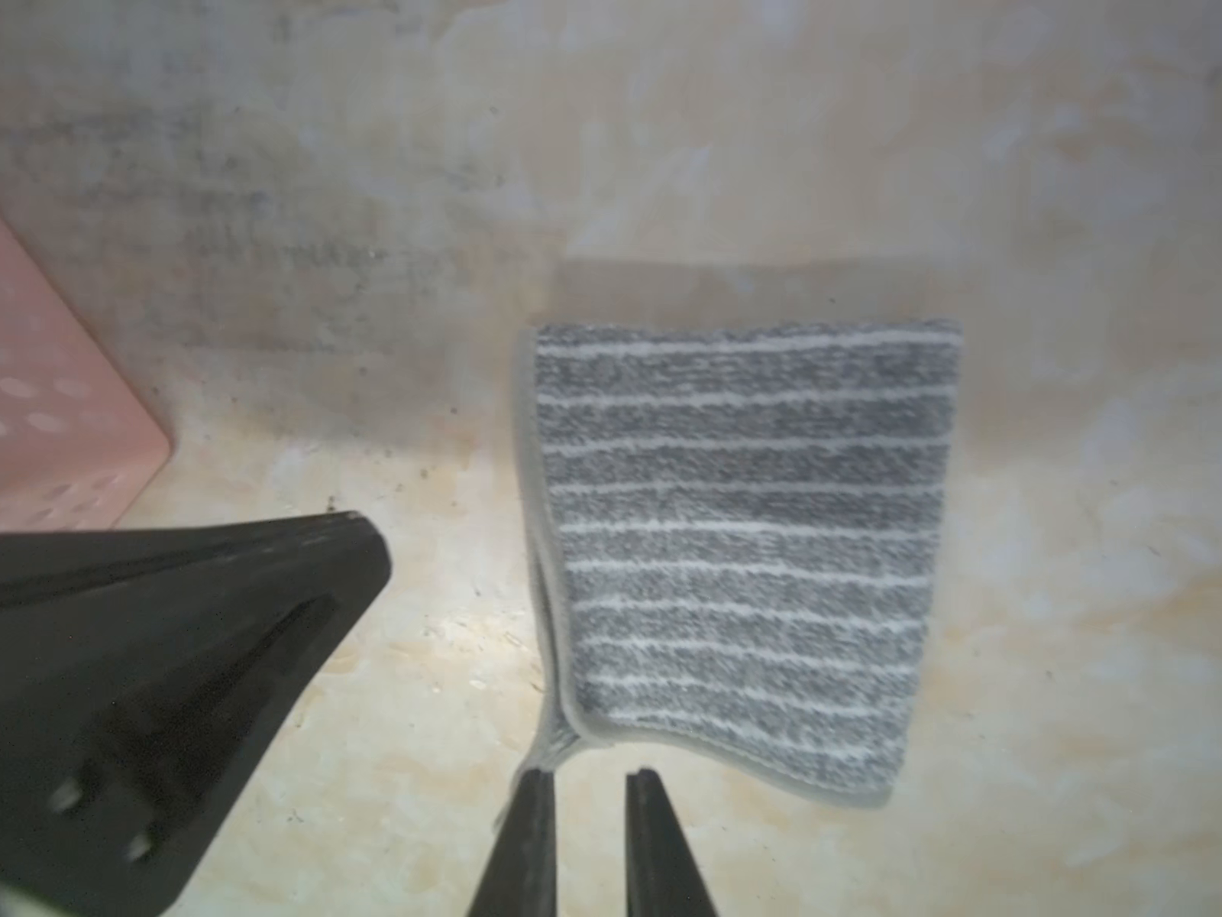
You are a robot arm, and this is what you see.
How wide must the gripper open to fit around the dishcloth? Use a full sentence. -> In reality, the dishcloth is 124 millimeters wide.
Depth reading at the dishcloth? Use a full sentence. -> From the lens, the dishcloth is about 155 millimeters away.
